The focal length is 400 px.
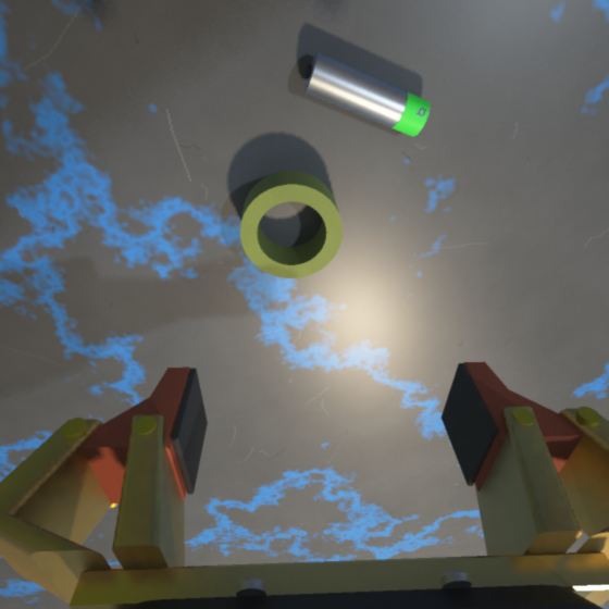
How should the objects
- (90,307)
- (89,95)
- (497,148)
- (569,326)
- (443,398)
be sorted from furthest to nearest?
1. (443,398)
2. (569,326)
3. (90,307)
4. (497,148)
5. (89,95)

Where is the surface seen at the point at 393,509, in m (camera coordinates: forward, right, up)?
(0.377, 0.085, -0.196)

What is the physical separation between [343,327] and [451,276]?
69 millimetres

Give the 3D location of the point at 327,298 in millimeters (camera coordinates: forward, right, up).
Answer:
(227, 13, 3)

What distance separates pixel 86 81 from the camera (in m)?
0.157

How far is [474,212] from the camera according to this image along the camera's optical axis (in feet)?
0.660

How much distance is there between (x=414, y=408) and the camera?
290 mm

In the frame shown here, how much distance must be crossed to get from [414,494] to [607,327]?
21.4 centimetres

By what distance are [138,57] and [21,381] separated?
0.684 ft

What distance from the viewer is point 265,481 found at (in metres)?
0.335

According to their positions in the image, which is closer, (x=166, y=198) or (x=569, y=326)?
(x=166, y=198)

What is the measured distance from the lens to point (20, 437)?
0.282 meters

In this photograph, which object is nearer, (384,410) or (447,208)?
(447,208)

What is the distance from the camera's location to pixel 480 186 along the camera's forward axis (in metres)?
0.193

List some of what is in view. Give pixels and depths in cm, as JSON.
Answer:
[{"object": "battery", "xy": [365, 95], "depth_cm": 15.4}]

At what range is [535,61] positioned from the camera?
16.3 cm

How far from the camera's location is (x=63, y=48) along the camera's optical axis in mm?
151

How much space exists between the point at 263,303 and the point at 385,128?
11.0cm
